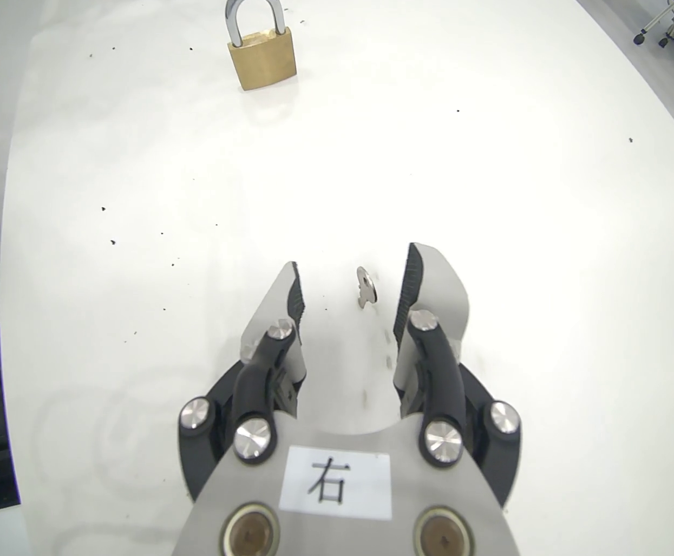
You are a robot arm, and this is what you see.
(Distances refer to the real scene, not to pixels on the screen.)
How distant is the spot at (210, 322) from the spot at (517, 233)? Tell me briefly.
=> Roughly 8.0 in.
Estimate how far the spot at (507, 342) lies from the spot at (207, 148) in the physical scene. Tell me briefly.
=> roughly 9.3 in
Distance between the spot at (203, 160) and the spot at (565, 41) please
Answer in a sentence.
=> That's roughly 14.3 in.
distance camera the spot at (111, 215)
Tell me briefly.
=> Roughly 6.4 in.
